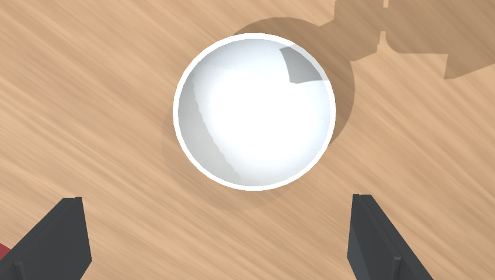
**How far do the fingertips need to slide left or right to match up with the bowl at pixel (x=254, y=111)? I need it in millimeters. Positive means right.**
15

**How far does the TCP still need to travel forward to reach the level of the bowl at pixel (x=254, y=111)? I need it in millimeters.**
130

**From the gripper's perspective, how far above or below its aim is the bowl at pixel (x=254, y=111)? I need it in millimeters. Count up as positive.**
7

